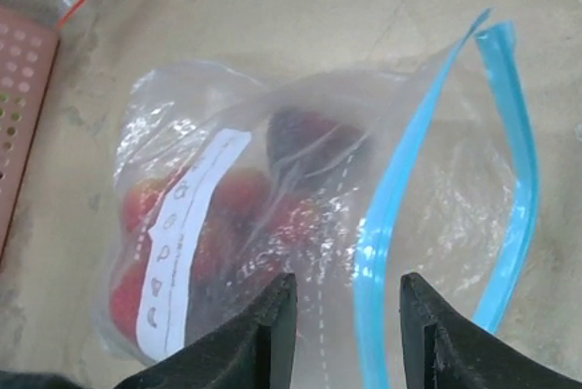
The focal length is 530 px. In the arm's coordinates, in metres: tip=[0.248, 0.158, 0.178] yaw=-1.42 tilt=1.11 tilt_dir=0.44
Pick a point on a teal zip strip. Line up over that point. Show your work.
Teal zip strip: pixel (495, 42)
Where the gripper would land: (487, 292)
Error right in the picture ≈ 0.022 m
Error up in the picture ≈ 0.108 m
Picture right, in the arm's axes = (cos(yaw), sin(yaw)) = (cos(-1.42), sin(-1.42)) = (0.150, -0.989)
Picture up, in the arm's axes = (-sin(yaw), cos(yaw)) = (0.989, 0.150)
Move = error right × picture right + error up × picture up = 0.022 × (0.150, -0.989) + 0.108 × (0.989, 0.150) = (0.110, -0.006) m
New position = tip + move = (0.248, 0.158) + (0.110, -0.006) = (0.358, 0.152) m
Length of the move = √(0.110² + (-0.006)²) = 0.110 m
Already lined up (within 0.02 m)? 0.110 ≥ 0.02, so no
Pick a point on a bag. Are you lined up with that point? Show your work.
Bag: pixel (350, 181)
Where the gripper would land: (487, 292)
Error right in the picture ≈ -0.024 m
Error up in the picture ≈ 0.041 m
Picture right, in the arm's axes = (cos(yaw), sin(yaw)) = (cos(-1.42), sin(-1.42)) = (0.150, -0.989)
Picture up, in the arm's axes = (-sin(yaw), cos(yaw)) = (0.989, 0.150)
Move = error right × picture right + error up × picture up = -0.024 × (0.150, -0.989) + 0.041 × (0.989, 0.150) = (0.037, 0.030) m
New position = tip + move = (0.248, 0.158) + (0.037, 0.030) = (0.285, 0.188) m
Length of the move = √(0.037² + 0.030²) = 0.048 m
Lined up (within 0.02 m)? 0.048 ≥ 0.02, so no
